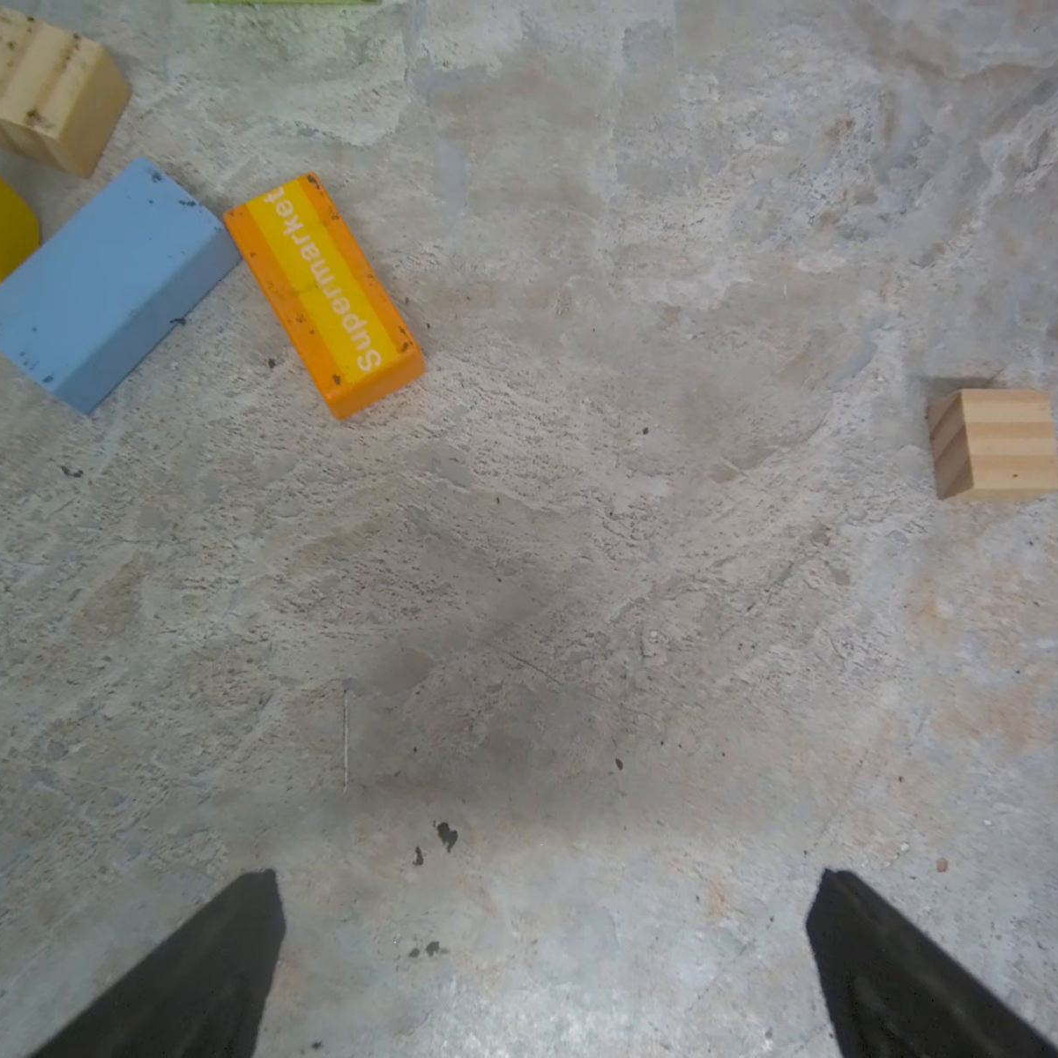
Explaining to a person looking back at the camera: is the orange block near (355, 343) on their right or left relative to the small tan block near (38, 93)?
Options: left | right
left
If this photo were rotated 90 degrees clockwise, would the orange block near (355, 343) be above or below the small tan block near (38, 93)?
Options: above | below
below
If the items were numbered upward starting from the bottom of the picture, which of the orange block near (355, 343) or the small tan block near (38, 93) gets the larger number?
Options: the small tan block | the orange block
the small tan block
